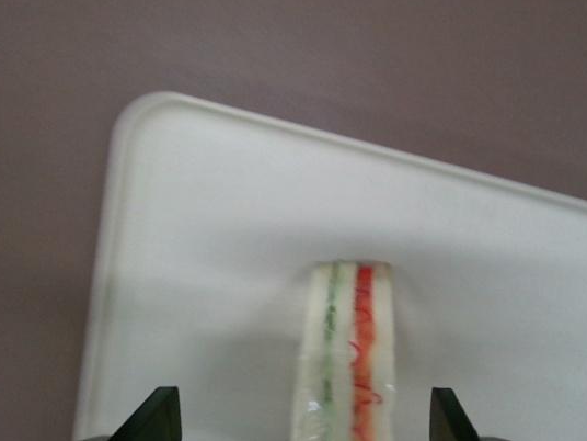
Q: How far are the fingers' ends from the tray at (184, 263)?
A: 147 millimetres
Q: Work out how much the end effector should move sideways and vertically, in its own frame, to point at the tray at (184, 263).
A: 87 millimetres left, then 30 millimetres up
